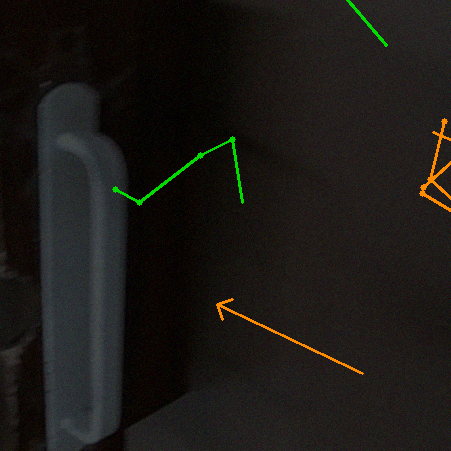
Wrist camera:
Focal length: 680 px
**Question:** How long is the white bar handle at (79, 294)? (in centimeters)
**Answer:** about 19.0 cm

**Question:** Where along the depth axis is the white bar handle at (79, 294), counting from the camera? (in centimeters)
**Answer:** about 35.2 cm

